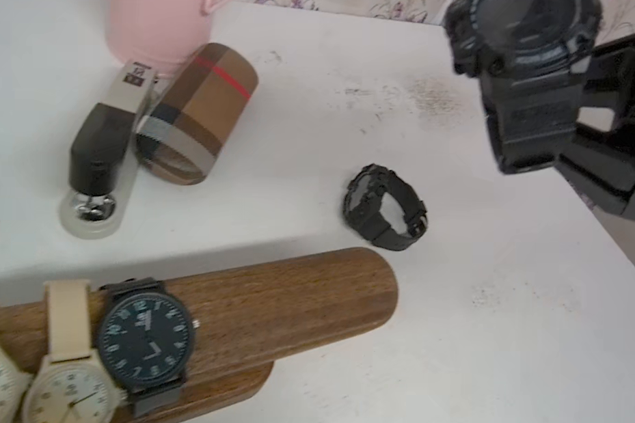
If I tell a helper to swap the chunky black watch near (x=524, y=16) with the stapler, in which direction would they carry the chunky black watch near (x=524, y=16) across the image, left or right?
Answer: left
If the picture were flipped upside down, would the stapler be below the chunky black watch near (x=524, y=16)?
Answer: no
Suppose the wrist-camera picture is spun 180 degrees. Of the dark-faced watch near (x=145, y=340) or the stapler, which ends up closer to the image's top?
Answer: the dark-faced watch
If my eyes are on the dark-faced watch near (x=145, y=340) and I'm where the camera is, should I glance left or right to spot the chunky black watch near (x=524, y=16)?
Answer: right
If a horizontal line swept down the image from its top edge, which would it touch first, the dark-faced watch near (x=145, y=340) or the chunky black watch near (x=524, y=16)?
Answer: the chunky black watch
